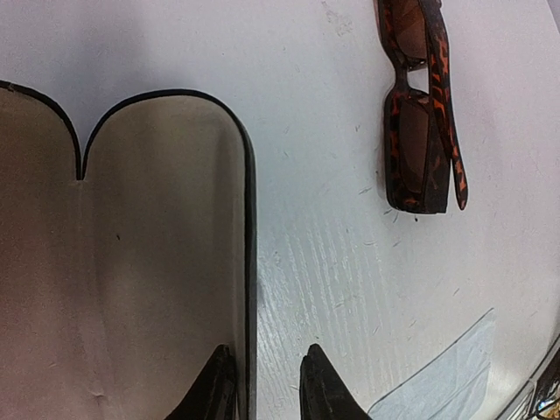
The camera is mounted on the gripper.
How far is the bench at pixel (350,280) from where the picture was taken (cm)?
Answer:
13.8 cm
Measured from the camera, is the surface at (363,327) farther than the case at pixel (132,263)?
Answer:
yep
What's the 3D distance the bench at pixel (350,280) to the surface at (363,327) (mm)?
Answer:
30 mm
